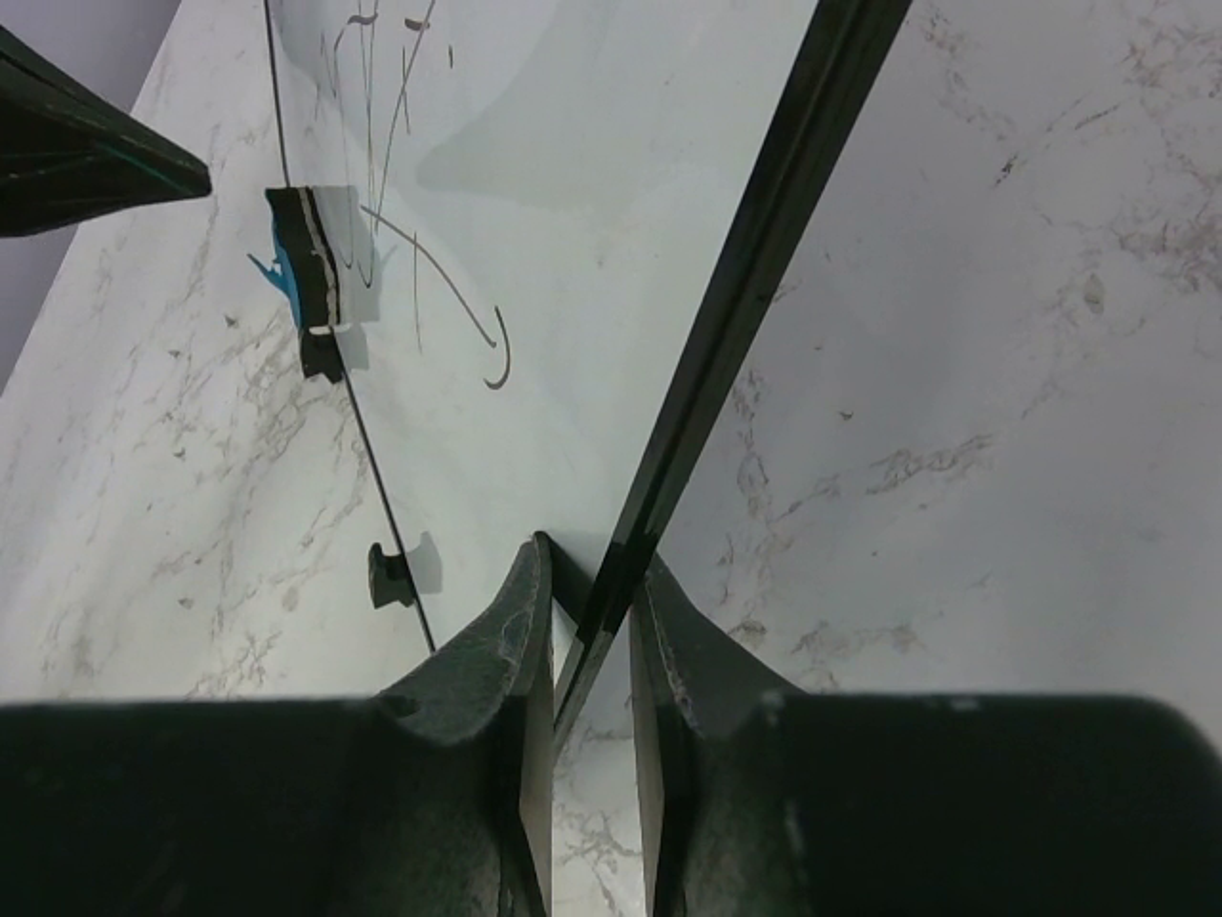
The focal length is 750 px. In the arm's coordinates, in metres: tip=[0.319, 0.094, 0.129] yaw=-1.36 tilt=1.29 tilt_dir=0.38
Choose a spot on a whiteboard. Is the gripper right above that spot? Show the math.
Whiteboard: pixel (531, 167)
Going straight down, the gripper lands at: (782, 639)
Error right in the image ~ 0.009 m, ignoring height (the point only appears left of the landing spot because of the viewpoint)
Error up in the image ~ 0.066 m
Image right, in the arm's axes = (cos(yaw), sin(yaw)) = (cos(-1.36), sin(-1.36)) = (0.209, -0.978)
Image up, in the arm's axes = (-sin(yaw), cos(yaw)) = (0.978, 0.209)
Move = error right * image right + error up * image up = 0.009 * (0.209, -0.978) + 0.066 * (0.978, 0.209) = (0.066, 0.005) m
Target = tip + move = (0.319, 0.094) + (0.066, 0.005) = (0.385, 0.099) m
Distance to move = sqrt(0.066**2 + 0.005**2) = 0.066 m
Lined up (within 0.02 m)? 0.066 >= 0.02, so no
